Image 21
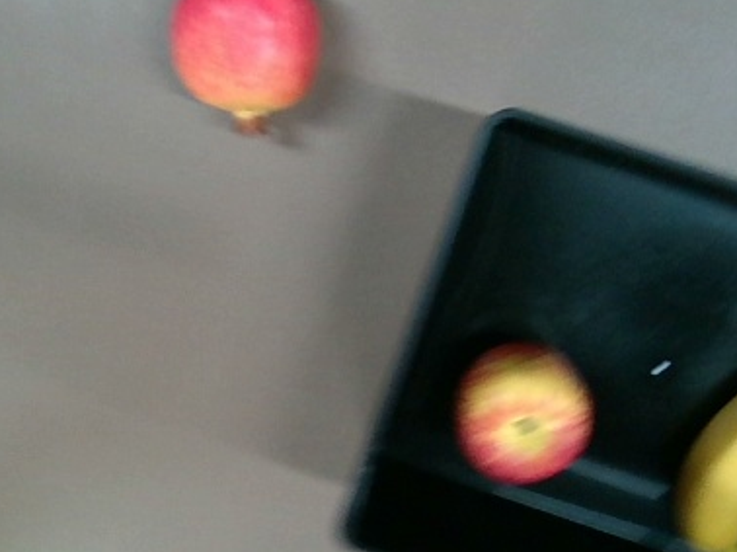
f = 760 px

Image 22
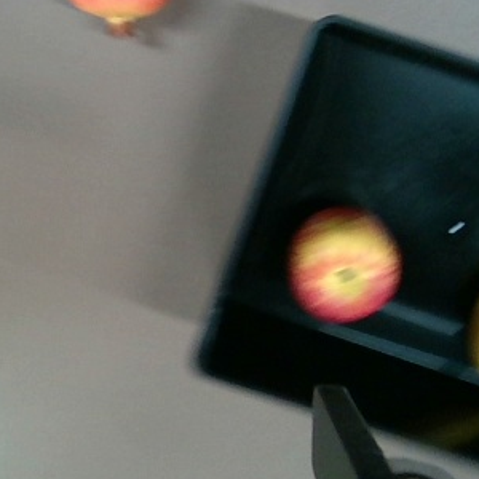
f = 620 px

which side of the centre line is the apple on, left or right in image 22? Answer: right
